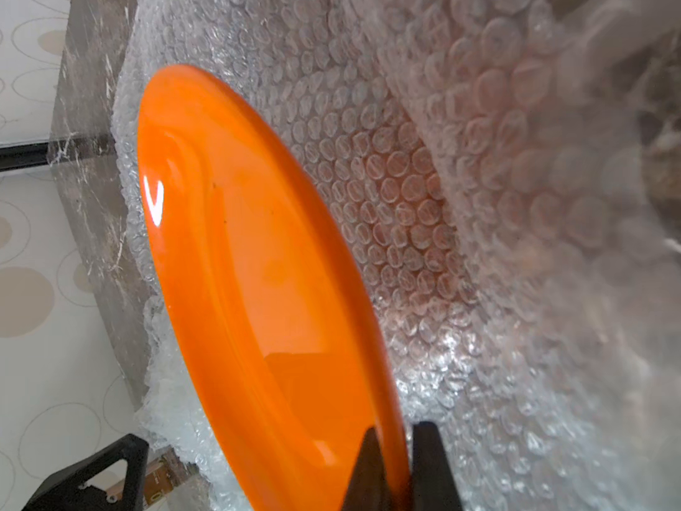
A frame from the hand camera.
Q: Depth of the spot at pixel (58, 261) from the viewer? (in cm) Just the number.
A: 81.2
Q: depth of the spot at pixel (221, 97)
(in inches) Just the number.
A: 3.8
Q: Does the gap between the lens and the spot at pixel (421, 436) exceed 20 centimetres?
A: nope
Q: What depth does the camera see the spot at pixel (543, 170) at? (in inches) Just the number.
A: 4.5
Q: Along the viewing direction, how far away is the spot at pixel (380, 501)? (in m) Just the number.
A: 0.075
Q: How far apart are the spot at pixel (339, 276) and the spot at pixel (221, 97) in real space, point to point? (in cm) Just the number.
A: 5.0
